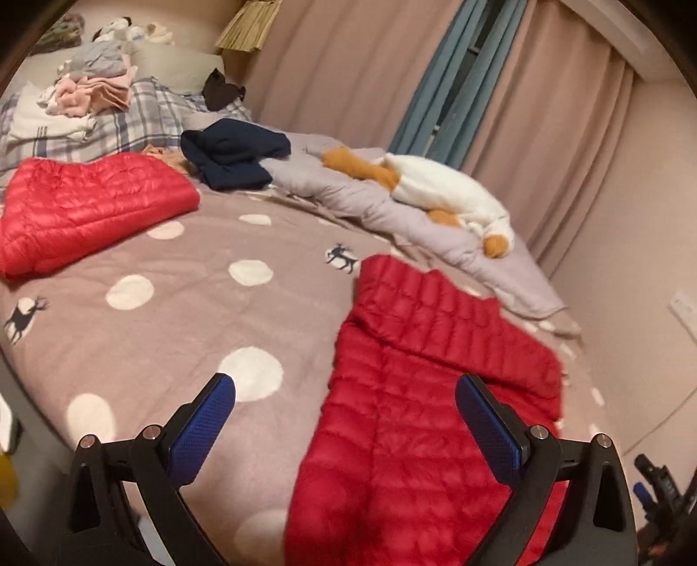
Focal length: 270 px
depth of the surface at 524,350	37.1 cm
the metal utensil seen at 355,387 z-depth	not in frame
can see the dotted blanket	yep
